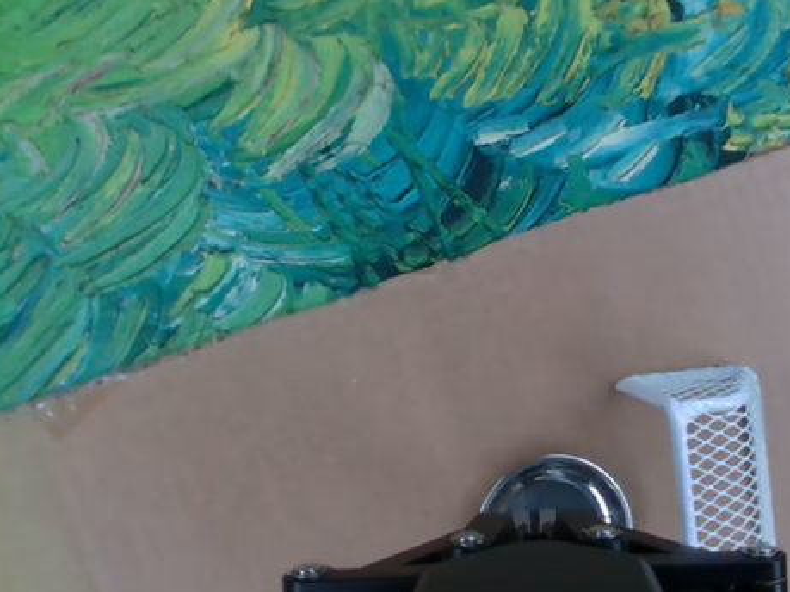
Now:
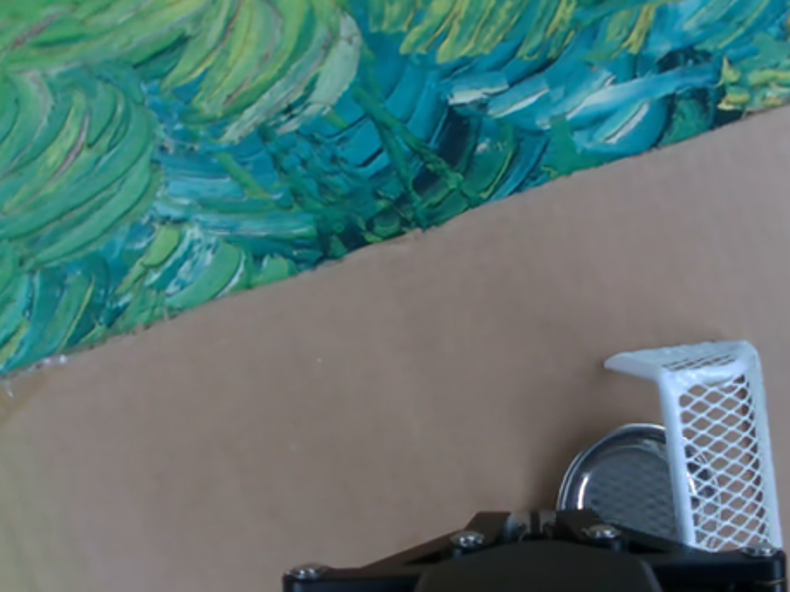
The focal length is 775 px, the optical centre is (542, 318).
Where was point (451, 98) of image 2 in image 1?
[477, 140]
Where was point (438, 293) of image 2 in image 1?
[462, 319]
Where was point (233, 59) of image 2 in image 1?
[275, 102]
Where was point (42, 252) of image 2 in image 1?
[100, 278]
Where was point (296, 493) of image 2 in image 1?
[330, 502]
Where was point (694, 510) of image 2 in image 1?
[698, 527]
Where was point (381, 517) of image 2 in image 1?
[407, 525]
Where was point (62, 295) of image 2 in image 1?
[119, 317]
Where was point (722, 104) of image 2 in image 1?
[726, 145]
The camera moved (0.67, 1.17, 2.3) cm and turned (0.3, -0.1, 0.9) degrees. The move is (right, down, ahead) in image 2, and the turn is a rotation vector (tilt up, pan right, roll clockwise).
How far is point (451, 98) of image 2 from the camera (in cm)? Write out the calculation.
Same point in image 1: (477, 140)
Lens distortion: small
With the camera's turn undone = (477, 140) rotated by (-0.3, 0.1, -0.9) degrees = (476, 145)
Parallax in y = 145 - 98 = 47 px
Pixels from centre = 145 - 318 = -173 px
Depth = (focal length * move down - pixels from centre * move ahead) / parallax = (775 * 1.17 - (-173) * 2.3) / 47 = (906.75 - (-397.9)) / 47 = 1304.65 / 47 = 27.8 cm
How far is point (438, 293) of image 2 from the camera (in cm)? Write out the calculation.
Same point in image 1: (462, 319)
Lens distortion: small
With the camera's turn undone = (462, 319) rotated by (-0.3, 0.1, -0.9) degrees = (463, 324)
Parallax in y = 324 - 293 = 31 px
Pixels from centre = 324 - 318 = 6 px
Depth = (focal length * move down - pixels from centre * move ahead) / parallax = (775 * 1.17 - 6 * 2.3) / 31 = (906.75 - 13.8) / 31 = 892.95 / 31 = 28.8 cm
